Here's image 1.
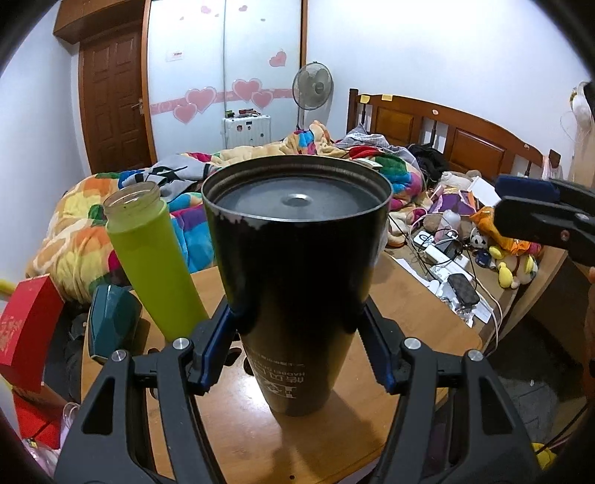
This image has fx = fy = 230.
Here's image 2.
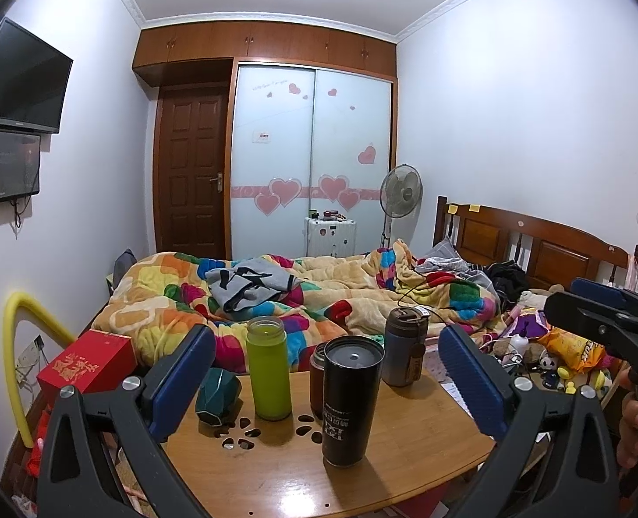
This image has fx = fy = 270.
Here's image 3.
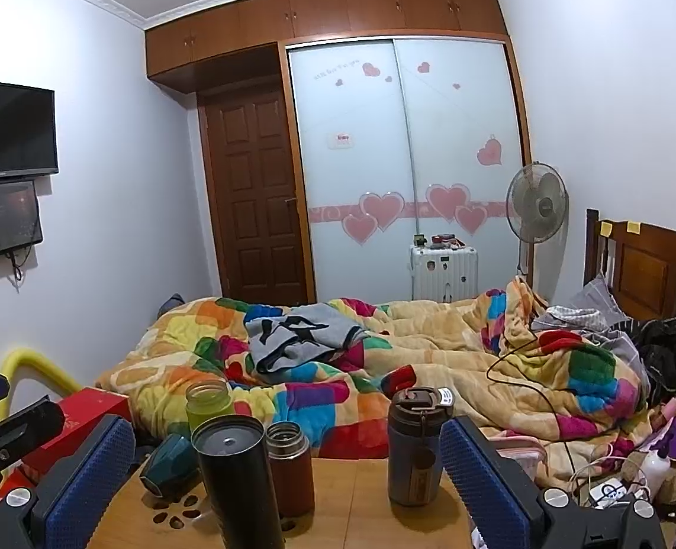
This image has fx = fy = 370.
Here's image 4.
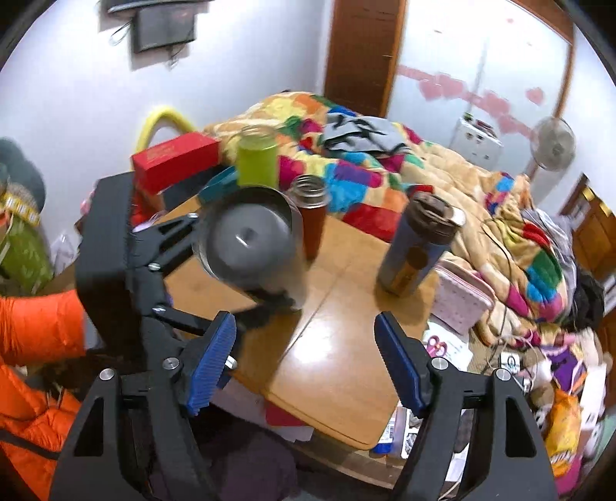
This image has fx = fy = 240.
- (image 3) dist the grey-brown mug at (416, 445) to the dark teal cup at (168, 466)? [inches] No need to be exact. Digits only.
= 14
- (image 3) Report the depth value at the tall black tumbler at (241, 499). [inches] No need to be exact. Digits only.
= 10
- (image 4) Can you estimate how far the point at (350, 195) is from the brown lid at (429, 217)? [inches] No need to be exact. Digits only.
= 15
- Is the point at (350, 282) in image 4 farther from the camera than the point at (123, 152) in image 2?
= No
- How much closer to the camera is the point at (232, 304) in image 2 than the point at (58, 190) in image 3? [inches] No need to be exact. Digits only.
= 19
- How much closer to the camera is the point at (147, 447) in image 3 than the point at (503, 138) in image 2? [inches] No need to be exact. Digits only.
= 18
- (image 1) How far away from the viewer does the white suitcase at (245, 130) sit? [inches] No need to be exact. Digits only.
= 62
